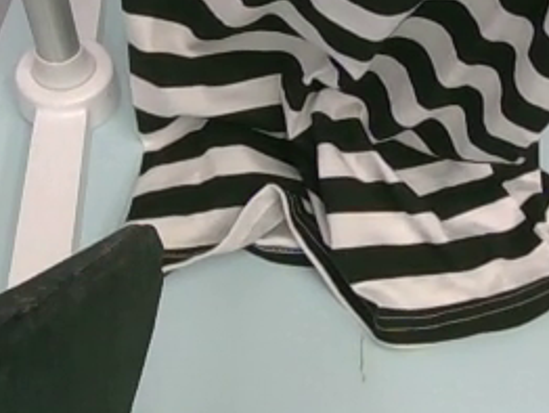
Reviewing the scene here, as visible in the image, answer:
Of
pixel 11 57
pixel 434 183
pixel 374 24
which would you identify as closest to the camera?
pixel 374 24

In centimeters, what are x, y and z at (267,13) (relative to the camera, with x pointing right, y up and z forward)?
(-0.3, 10.0, 42.5)

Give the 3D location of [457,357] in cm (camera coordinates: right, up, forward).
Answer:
(9.9, -8.1, 43.8)

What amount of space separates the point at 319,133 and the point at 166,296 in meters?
0.120

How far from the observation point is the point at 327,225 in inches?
17.38

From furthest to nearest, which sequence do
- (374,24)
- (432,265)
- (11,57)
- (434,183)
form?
(11,57)
(434,183)
(432,265)
(374,24)

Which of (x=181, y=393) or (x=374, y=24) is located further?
(x=181, y=393)

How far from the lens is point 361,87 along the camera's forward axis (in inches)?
17.94

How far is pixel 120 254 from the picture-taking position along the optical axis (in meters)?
0.136

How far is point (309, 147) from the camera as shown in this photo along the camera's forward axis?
1.500ft

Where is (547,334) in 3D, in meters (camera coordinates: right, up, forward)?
(0.151, -0.071, 0.443)

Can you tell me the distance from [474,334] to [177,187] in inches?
7.19

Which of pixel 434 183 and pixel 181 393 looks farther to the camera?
pixel 434 183

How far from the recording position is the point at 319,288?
18.09 inches

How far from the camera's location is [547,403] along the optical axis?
42.4 cm

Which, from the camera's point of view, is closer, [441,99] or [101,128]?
[441,99]

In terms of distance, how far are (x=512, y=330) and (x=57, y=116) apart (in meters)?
0.287

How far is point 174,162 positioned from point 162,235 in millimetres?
48

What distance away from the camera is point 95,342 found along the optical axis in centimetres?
12.5

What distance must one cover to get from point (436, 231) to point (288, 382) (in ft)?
0.366

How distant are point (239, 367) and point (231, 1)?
0.621 ft

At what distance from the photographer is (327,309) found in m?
0.453

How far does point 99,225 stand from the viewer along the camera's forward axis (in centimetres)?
48.0
